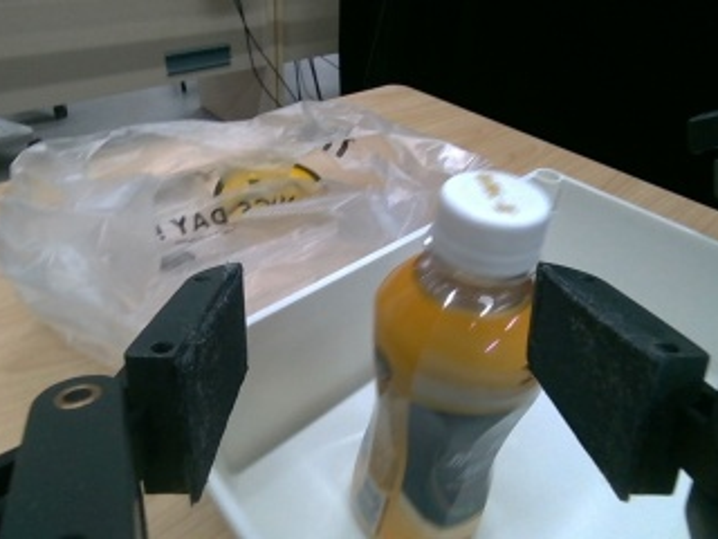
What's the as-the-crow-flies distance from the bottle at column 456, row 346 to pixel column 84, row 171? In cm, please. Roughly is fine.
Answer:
I'd say 29cm.
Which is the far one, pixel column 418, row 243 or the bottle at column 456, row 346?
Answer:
It would be pixel column 418, row 243.
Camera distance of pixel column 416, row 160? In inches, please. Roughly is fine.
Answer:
I'd say 15in.
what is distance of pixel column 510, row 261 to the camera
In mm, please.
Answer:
Roughly 126mm.
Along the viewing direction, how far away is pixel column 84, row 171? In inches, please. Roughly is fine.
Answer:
Roughly 12in from the viewpoint.
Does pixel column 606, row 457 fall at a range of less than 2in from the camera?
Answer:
no
